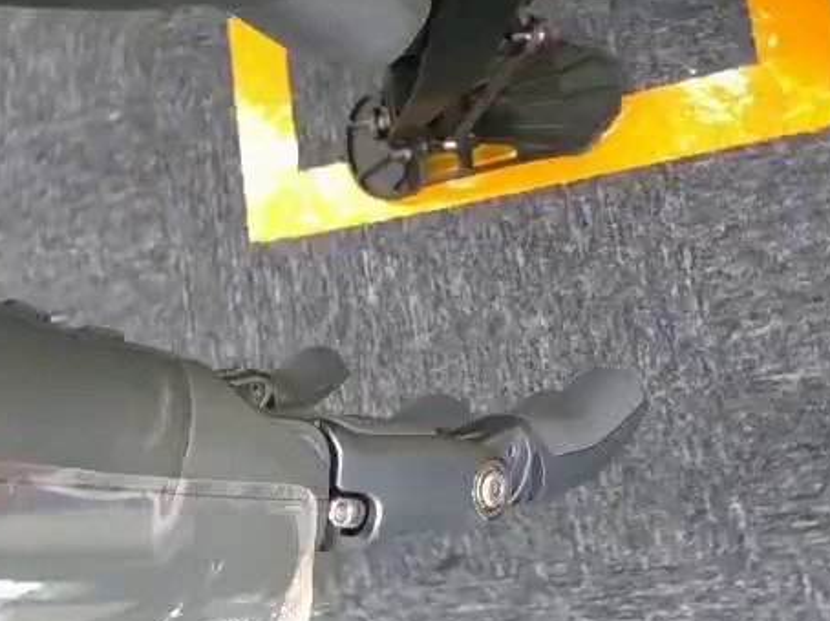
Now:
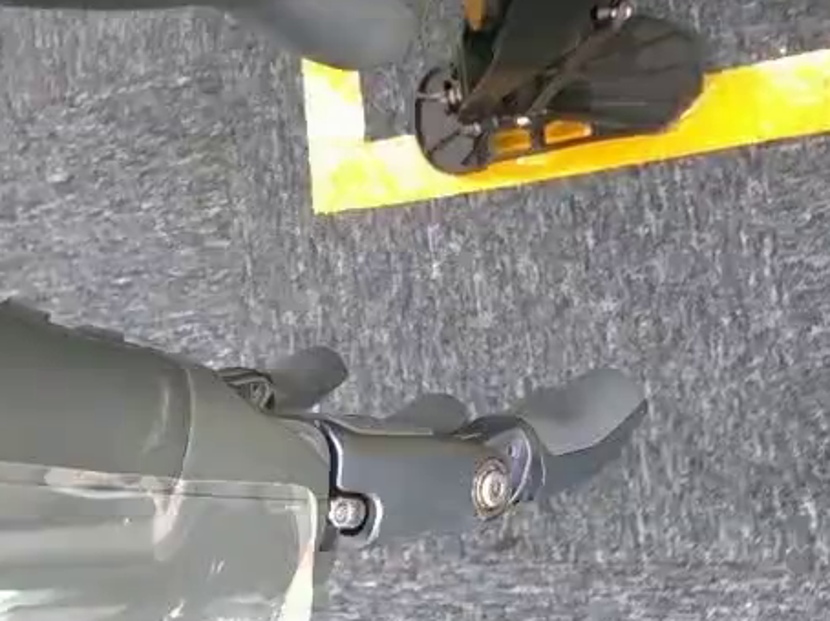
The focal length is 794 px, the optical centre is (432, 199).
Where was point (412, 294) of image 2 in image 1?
[348, 320]
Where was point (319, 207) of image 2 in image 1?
[254, 236]
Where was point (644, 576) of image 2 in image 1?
[584, 586]
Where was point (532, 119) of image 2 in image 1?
[460, 143]
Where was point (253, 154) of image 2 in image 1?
[188, 187]
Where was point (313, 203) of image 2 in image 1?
[249, 233]
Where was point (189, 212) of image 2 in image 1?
[124, 247]
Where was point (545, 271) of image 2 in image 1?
[478, 290]
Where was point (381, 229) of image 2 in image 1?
[317, 256]
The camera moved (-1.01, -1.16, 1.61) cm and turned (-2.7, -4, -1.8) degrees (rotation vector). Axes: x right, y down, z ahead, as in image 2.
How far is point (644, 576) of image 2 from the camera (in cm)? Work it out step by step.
Match in image 1: (584, 586)
Lens distortion: small
Without the rotation = (584, 586) rotated by (2.7, 4, 1.8) degrees = (627, 552)
Shift in y = 552 - 576 = -24 px
Pixels from centre = 552 - 199 = 353 px
Depth = (focal length * move down - pixels from centre * move ahead) / shift = (794 * (-1.16) - 353 * 1.61) / (-24) = (-921.04 - 568.33) / (-24) = -1489.37 / (-24) = 62.1 cm
